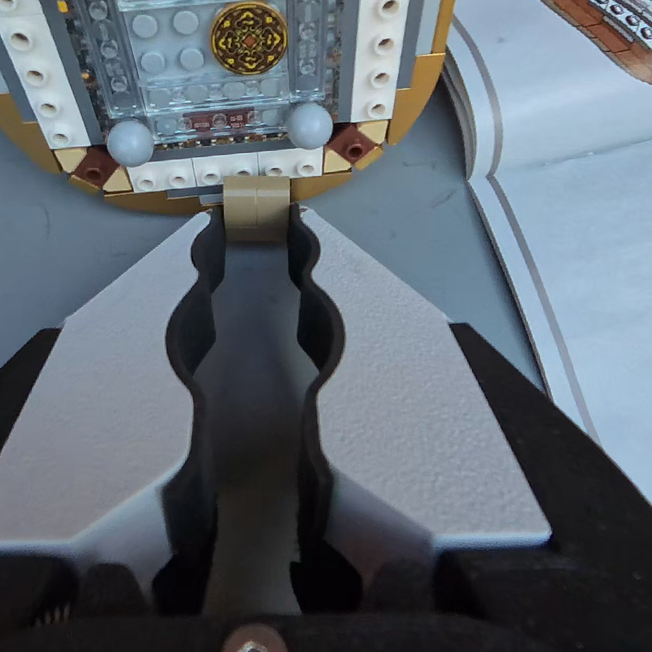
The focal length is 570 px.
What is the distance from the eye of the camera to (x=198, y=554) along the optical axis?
0.442ft

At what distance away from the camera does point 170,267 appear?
0.107m

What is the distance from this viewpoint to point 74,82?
0.112 metres

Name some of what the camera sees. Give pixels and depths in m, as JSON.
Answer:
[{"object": "round patterned tile", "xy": [249, 36], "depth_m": 0.111}, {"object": "small tan brick", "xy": [253, 200], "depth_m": 0.137}]

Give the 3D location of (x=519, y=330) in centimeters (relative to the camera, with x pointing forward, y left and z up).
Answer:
(15.4, -4.8, 0.1)

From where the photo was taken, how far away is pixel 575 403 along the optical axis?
0.151 m

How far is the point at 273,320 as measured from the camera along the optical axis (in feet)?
0.486

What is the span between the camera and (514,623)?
6.3 centimetres

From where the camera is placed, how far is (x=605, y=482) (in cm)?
7.7

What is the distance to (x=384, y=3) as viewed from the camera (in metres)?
0.109
